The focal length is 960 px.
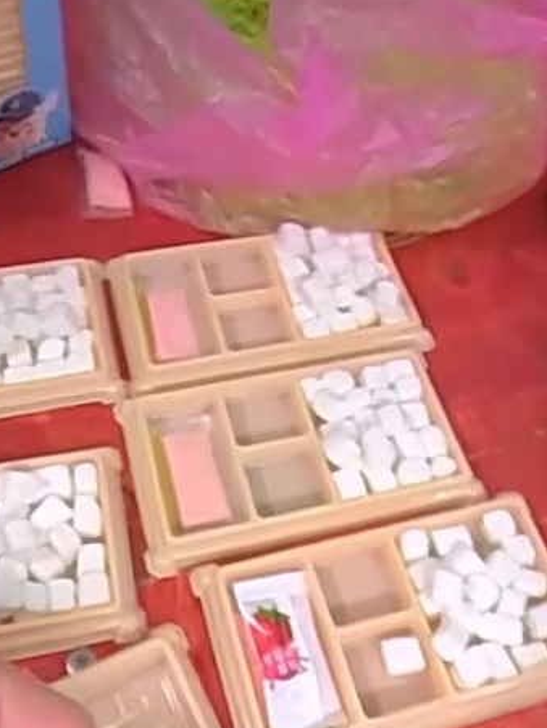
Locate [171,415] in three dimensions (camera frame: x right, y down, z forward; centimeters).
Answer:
(-4.3, 2.2, 41.3)

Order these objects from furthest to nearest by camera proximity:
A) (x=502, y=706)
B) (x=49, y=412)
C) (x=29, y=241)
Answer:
(x=29, y=241), (x=49, y=412), (x=502, y=706)

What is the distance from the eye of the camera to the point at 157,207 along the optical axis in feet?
1.626

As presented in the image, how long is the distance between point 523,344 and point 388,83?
13.9cm

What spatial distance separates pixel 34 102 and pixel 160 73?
0.232ft

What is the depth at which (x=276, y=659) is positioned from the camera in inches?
13.59

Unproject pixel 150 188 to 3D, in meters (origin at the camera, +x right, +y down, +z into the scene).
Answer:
(-0.062, -0.089, 0.485)

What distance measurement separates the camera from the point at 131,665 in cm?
34.9

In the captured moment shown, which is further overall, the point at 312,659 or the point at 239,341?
the point at 239,341

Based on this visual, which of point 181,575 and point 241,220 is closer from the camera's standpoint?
point 181,575

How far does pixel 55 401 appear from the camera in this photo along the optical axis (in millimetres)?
412

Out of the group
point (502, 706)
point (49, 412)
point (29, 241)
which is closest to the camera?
point (502, 706)

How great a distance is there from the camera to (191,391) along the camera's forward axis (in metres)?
0.416

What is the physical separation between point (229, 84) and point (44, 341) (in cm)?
14.7

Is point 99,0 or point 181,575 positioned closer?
point 181,575

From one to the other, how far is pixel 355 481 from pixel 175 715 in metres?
0.114

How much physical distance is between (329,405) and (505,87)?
0.158 m

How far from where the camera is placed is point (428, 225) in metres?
0.483

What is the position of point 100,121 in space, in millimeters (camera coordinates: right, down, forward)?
(-87, -122, 481)

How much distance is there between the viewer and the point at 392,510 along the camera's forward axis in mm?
388

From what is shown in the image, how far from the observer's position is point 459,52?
408 millimetres

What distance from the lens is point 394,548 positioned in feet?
1.241

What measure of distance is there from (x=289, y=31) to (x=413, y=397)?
18.3 centimetres
